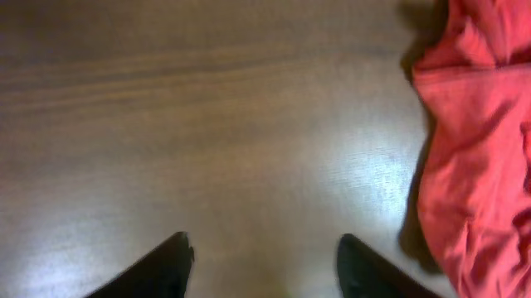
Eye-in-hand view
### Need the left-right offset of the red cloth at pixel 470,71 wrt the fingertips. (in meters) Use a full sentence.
The side offset from the fingertips to the red cloth at pixel 470,71 works out to 0.168 meters to the right.

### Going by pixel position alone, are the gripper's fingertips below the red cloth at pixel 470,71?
Yes.

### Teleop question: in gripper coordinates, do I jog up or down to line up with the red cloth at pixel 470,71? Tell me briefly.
Shift up.

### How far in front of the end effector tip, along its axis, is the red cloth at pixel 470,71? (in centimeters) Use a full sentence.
The red cloth at pixel 470,71 lies ahead of the gripper tips, along the gripper axis, by 15.3 centimeters.

